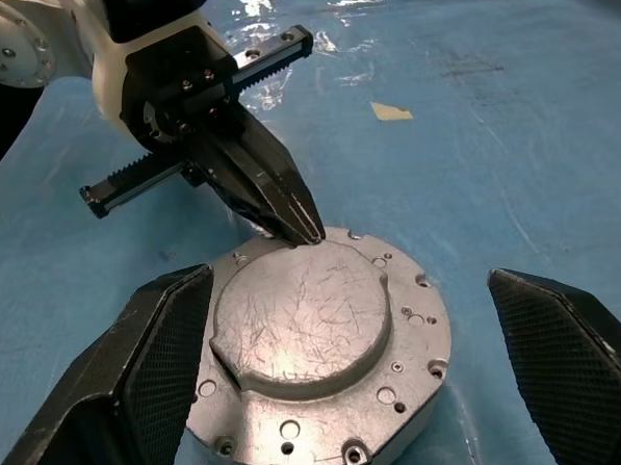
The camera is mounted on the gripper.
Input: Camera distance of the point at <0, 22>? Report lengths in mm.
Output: Depth: 194mm.
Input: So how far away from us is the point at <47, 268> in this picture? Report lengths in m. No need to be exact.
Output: 0.21m from the camera.
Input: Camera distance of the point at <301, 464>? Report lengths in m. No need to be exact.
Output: 0.10m, roughly.
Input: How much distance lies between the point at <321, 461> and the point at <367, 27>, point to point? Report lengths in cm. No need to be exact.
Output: I get 42cm.
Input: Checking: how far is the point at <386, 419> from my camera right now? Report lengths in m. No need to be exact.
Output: The depth is 0.11m.
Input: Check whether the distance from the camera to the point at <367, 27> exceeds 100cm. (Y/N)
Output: N
